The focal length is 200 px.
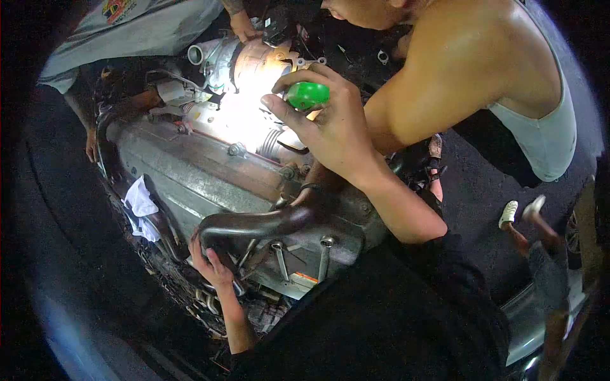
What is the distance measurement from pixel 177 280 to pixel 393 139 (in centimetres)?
140.3

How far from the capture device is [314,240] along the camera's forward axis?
36.7 centimetres

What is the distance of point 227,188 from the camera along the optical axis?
0.363 meters

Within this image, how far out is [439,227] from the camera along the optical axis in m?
0.269

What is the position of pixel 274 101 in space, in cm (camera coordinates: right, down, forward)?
(-3.8, -10.0, 17.7)

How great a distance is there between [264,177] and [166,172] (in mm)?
240

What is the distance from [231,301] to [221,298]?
23 millimetres

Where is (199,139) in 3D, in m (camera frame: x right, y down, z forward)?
(-0.283, -0.155, 0.419)

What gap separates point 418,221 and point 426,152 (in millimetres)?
925

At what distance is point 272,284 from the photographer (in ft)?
1.647

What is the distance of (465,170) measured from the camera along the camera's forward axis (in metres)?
0.930

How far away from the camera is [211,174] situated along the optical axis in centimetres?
36.6

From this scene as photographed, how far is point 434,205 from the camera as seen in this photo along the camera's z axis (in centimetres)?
61.3

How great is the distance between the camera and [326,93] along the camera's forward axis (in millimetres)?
142

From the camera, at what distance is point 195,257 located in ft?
1.213

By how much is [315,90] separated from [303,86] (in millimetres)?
11

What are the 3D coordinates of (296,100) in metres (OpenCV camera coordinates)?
(-0.015, -0.095, 0.169)

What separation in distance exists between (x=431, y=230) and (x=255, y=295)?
115.8 centimetres
